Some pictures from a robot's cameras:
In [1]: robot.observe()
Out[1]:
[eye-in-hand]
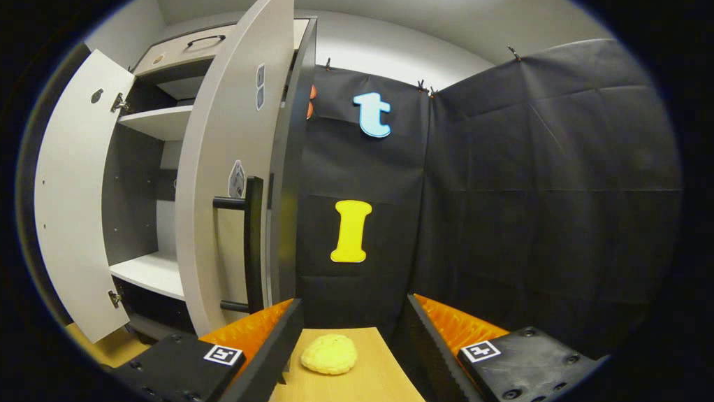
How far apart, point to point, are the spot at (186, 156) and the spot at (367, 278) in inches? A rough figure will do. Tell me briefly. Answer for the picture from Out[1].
Roughly 42 in in a straight line.
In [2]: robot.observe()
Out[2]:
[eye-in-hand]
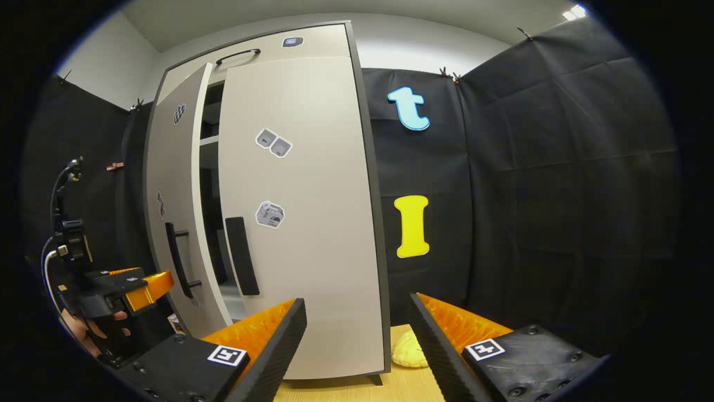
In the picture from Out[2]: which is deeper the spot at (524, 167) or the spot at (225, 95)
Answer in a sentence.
My answer is the spot at (524, 167).
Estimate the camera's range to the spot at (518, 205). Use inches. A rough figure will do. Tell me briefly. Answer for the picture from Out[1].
About 24 in.
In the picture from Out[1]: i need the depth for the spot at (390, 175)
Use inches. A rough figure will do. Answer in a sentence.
The spot at (390, 175) sits about 41 in away.
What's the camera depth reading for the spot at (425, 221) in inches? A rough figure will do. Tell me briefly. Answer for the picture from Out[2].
Somewhere near 40 in.
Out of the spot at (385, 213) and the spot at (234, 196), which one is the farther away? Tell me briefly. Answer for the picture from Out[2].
the spot at (385, 213)
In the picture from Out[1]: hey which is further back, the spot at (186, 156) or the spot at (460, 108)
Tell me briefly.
Probably the spot at (460, 108).
